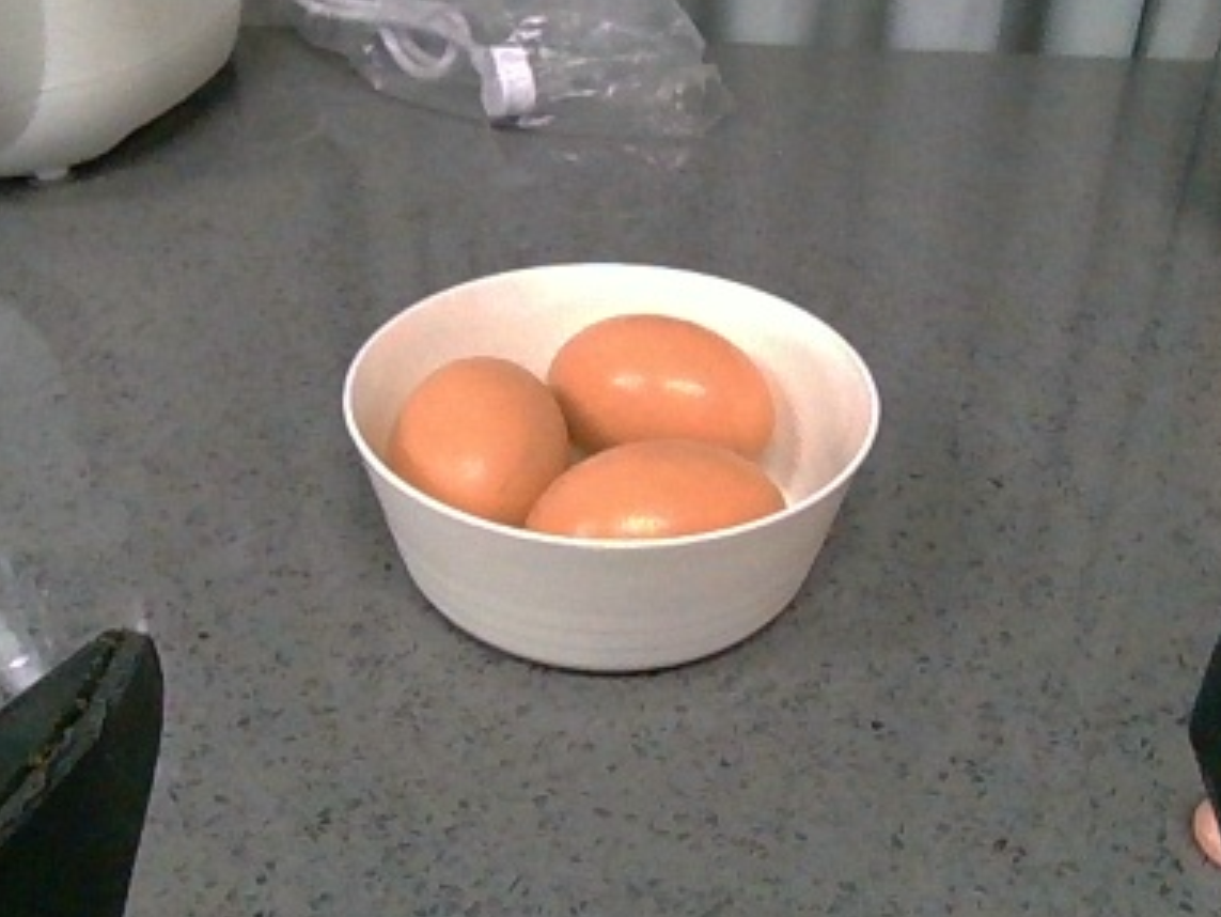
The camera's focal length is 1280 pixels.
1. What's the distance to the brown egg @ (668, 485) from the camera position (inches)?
around 10.2 inches
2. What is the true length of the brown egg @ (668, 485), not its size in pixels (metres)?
around 0.048 metres
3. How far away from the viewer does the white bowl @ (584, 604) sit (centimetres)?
around 25.0 centimetres
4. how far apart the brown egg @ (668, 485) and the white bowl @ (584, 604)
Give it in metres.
around 0.029 metres
